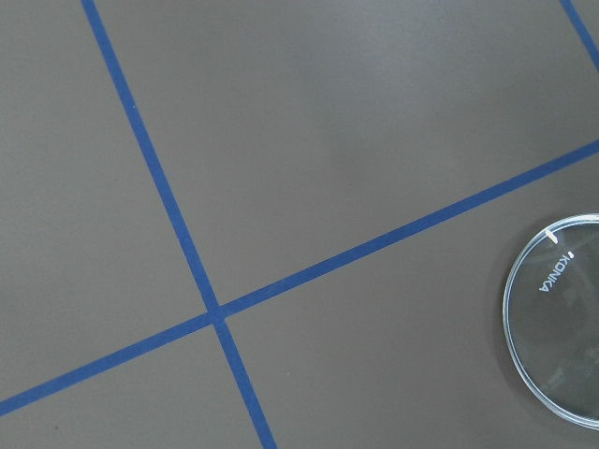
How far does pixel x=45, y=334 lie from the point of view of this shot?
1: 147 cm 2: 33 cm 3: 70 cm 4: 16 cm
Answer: 2
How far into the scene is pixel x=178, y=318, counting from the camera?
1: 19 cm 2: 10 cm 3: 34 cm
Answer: 3
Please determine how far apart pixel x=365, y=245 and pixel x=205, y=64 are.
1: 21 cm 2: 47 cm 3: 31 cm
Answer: 1
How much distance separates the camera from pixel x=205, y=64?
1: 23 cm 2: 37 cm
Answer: 2
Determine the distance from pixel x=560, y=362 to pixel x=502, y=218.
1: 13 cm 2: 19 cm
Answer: 1
